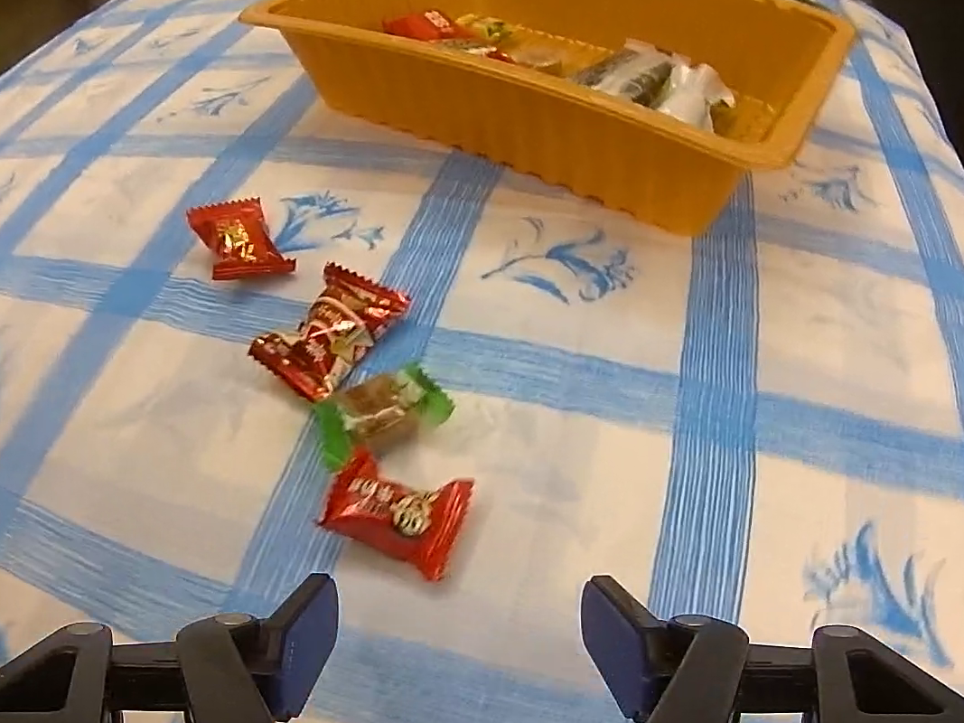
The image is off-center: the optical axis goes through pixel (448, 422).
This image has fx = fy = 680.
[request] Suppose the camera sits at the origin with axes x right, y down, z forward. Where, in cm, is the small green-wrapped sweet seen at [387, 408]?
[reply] (-2.2, -0.6, 20.6)
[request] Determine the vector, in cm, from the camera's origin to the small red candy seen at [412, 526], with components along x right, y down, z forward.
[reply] (-1.2, 2.7, 18.3)
